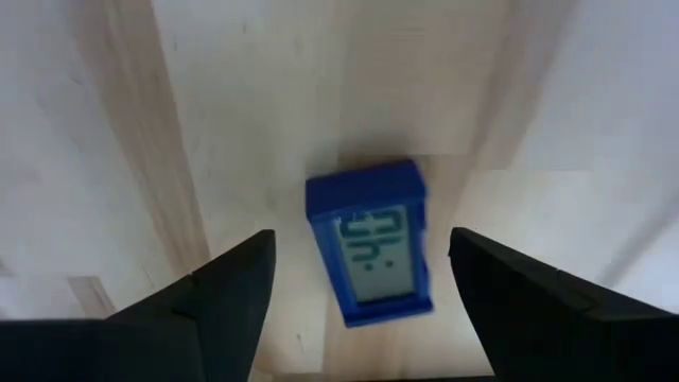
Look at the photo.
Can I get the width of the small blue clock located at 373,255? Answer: 1.3 inches
